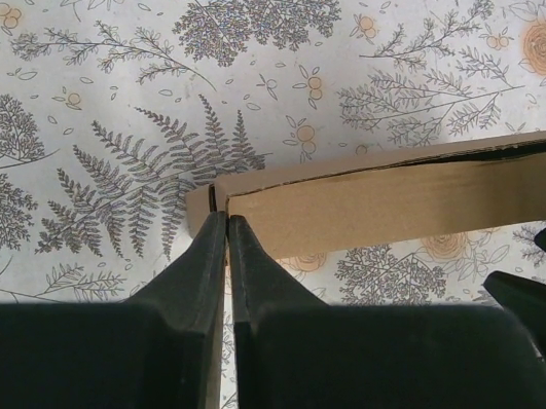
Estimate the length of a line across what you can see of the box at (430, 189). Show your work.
Real span ≈ 3.6 cm
Endpoints: (425, 147), (437, 234)
Span in pixels = √((437 - 425)² + (234 - 147)²) = 88 px
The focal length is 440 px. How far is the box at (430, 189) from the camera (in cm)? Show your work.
Depth = focal length · real span / span in pixels = 440 · 3.6 / 88 = 18.0 cm
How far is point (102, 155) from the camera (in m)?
0.285
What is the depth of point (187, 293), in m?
0.083
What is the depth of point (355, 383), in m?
0.030
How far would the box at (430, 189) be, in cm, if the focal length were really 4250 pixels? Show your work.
Depth = focal length · real span / span in pixels = 4250 · 3.6 / 88 = 173.9 cm
